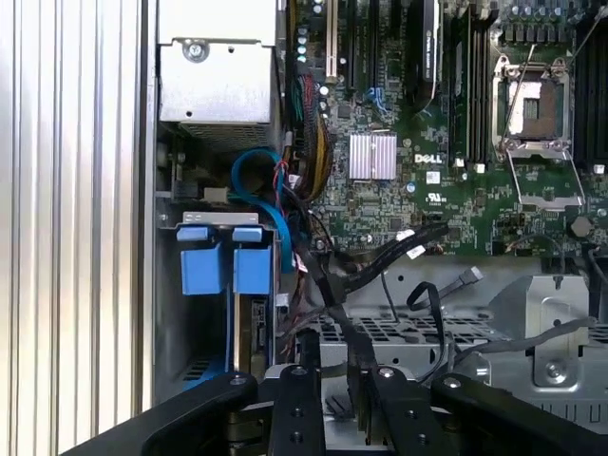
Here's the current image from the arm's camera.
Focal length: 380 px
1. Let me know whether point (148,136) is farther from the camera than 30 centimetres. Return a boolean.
false
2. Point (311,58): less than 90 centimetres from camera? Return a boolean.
true
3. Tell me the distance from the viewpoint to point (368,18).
Approximately 35.0 centimetres.
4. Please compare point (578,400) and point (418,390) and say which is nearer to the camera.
Point (418,390).
